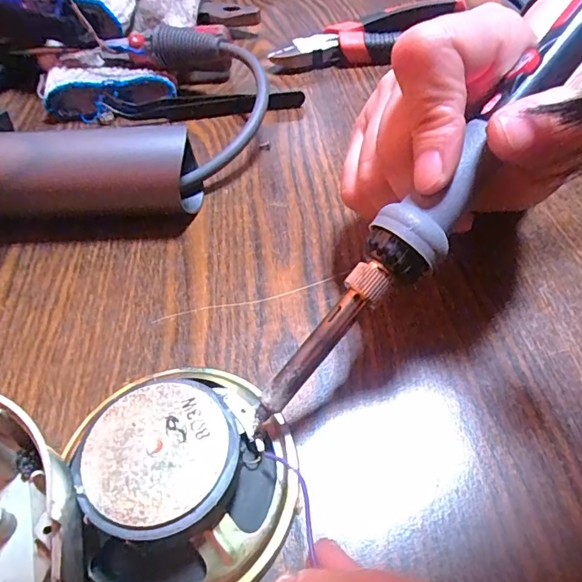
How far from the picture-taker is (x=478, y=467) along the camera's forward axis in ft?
0.478

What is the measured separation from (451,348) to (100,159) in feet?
0.543

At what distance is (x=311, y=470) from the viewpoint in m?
0.148

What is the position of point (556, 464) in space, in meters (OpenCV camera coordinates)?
(0.082, 0.053, 0.146)

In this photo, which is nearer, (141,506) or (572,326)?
(141,506)

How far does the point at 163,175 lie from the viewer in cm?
20.9

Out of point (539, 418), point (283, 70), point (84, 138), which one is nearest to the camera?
point (539, 418)

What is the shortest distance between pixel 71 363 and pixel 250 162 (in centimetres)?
13.8

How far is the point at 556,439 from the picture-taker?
0.495 ft

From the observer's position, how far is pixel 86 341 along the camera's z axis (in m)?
0.182

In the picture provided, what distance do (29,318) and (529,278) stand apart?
0.204 metres

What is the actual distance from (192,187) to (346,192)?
0.301ft

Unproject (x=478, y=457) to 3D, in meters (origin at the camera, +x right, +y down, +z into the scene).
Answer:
(0.059, 0.052, 0.148)

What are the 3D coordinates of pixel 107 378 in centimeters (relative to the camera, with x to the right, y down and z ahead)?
(-6.6, 3.2, 17.1)

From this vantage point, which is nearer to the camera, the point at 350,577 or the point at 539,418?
the point at 350,577

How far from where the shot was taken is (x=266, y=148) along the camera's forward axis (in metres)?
0.263

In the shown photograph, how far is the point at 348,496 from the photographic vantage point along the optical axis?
14.3cm

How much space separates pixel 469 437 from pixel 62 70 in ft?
0.969

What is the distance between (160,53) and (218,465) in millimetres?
250

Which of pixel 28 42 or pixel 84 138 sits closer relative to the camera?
pixel 84 138

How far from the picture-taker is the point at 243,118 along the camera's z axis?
28.4cm

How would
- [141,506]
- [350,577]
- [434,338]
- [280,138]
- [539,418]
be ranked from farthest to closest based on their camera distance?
[280,138], [434,338], [539,418], [141,506], [350,577]

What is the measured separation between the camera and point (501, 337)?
177mm
